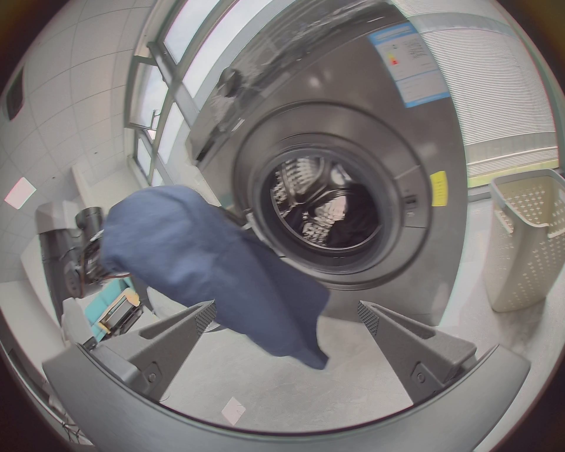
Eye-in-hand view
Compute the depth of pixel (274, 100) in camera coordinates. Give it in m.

Approx. 0.209m.

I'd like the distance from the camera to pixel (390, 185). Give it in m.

Approx. 0.209m.

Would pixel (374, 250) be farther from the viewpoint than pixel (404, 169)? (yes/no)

Yes.

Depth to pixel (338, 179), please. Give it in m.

Approx. 0.519m.

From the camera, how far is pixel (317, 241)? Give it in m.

Approx. 0.507m.

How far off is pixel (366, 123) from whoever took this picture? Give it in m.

Approx. 0.173m.

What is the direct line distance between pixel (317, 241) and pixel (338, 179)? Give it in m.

Approx. 0.231m.

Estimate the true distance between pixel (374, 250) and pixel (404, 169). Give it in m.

Approx. 0.178m.

